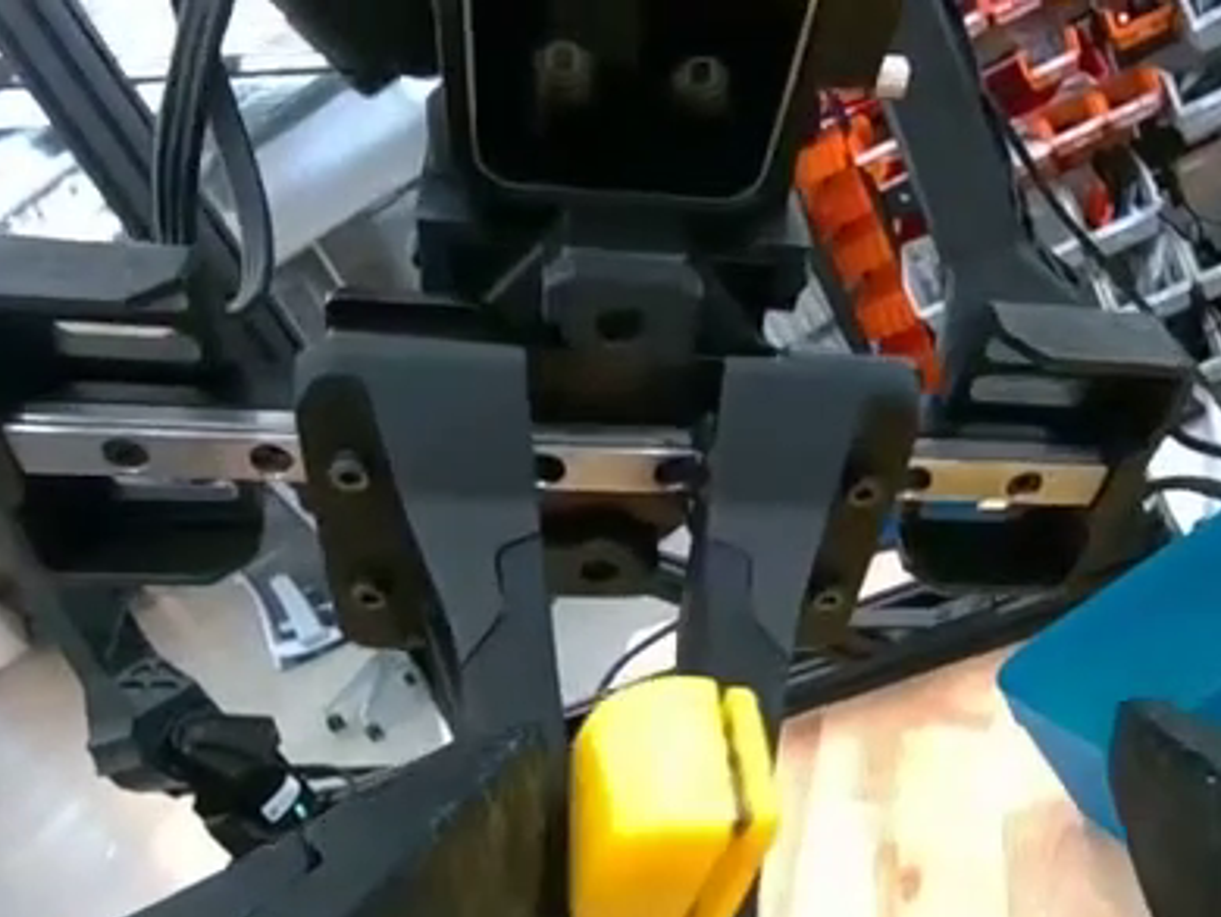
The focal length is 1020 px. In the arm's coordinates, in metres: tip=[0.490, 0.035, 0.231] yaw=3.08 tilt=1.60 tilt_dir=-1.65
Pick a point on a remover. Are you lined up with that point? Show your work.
Remover: at (659, 830)
Where the gripper would land if lowered straight down: below the picture
Offset right in the picture ~ -0.015 m
Offset up in the picture ~ -0.016 m, after correcting for the viewing angle (in raw pixels, the point is above the landing spot)
Picture right, in the arm's axes = (cos(yaw), sin(yaw)) = (cos(3.08), sin(3.08)) = (-0.998, 0.062)
Picture up, in the arm's axes = (-sin(yaw), cos(yaw)) = (-0.062, -0.998)
Move = offset right * picture right + offset up * picture up = -0.015 * (-0.998, 0.062) + (-0.016) * (-0.062, -0.998) = (0.016, 0.015) m
New position = tip + move = (0.490, 0.035) + (0.016, 0.015) = (0.506, 0.050) m
Length of the move = sqrt(0.016**2 + 0.015**2) = 0.022 m
Lined up (within 0.02 m)? 0.022 >= 0.02, so no
